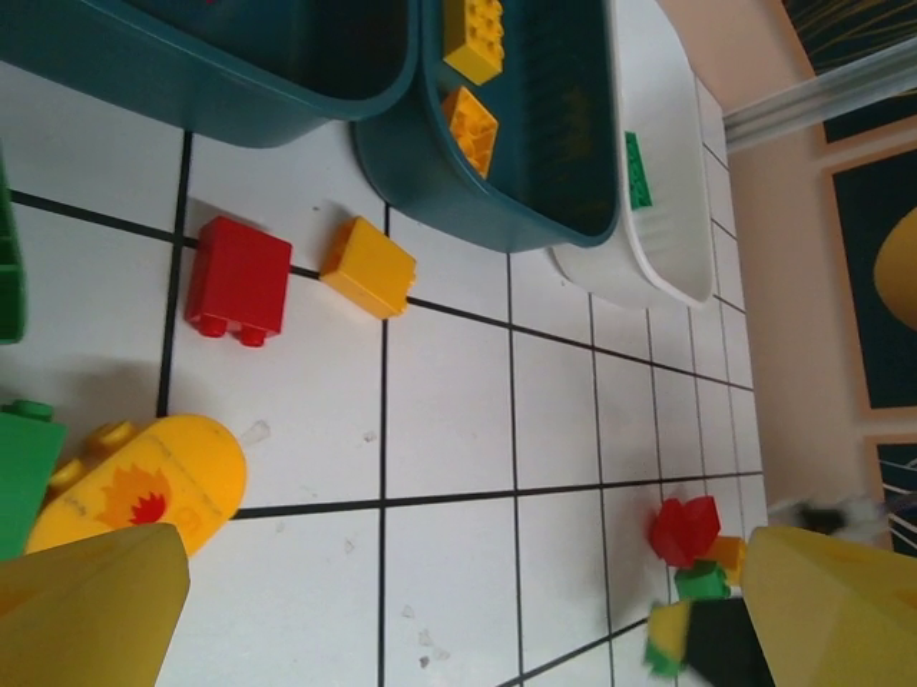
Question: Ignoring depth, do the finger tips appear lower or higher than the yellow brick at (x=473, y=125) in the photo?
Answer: lower

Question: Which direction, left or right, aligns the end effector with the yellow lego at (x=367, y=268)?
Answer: left

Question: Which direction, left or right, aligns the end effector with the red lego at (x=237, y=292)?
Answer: left

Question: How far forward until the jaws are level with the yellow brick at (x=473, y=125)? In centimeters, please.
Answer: 26.8 centimeters

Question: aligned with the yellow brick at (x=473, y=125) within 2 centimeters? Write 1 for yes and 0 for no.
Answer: 0

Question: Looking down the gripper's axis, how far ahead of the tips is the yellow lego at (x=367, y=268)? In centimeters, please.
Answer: 17.4 centimeters

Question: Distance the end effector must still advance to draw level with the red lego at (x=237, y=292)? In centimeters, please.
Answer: 12.5 centimeters

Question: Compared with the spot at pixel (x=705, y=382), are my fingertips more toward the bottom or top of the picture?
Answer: bottom

